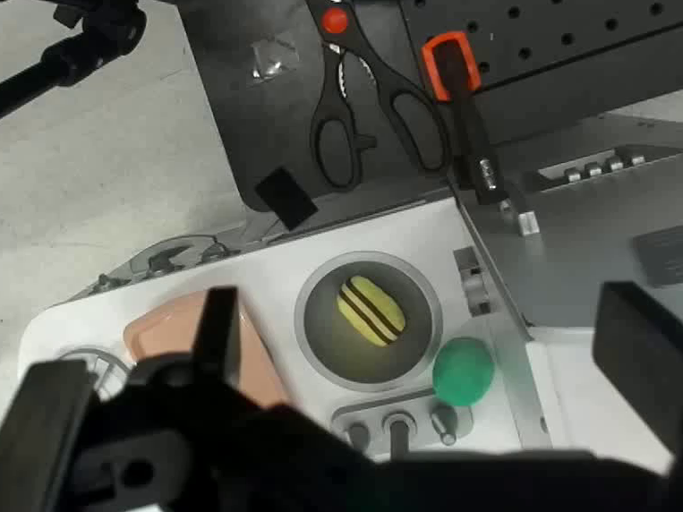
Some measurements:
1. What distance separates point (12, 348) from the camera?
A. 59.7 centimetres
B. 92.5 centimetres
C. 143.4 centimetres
C
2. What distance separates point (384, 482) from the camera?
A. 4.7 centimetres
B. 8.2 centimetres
B
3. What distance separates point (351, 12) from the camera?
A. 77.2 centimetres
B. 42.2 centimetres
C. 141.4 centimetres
B
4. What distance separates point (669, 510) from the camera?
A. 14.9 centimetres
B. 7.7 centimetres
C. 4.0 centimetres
B
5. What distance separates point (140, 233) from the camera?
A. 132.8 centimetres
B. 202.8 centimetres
A
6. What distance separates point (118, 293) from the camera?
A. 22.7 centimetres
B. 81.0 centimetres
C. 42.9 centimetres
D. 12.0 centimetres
B
